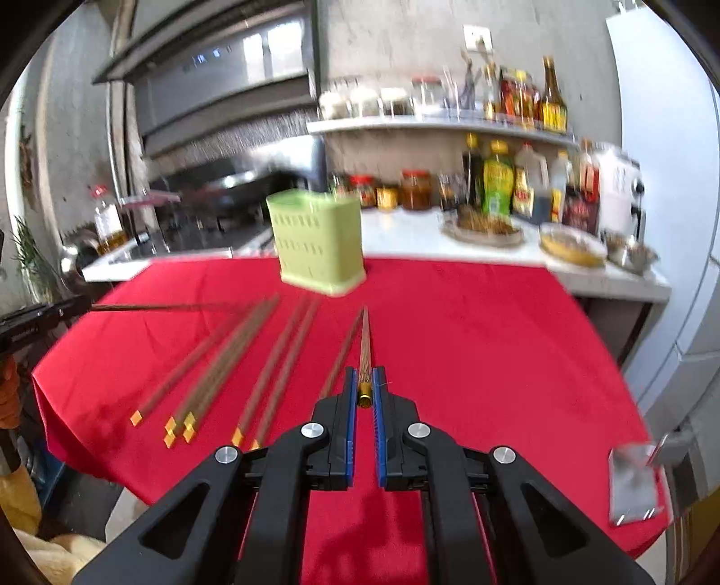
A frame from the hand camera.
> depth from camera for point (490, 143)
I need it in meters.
0.680 meters
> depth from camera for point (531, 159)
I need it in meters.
0.636 meters
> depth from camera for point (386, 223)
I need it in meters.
0.725 meters
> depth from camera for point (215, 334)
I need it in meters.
0.344 meters
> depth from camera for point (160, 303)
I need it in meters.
0.428 meters
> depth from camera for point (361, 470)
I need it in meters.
0.188 meters
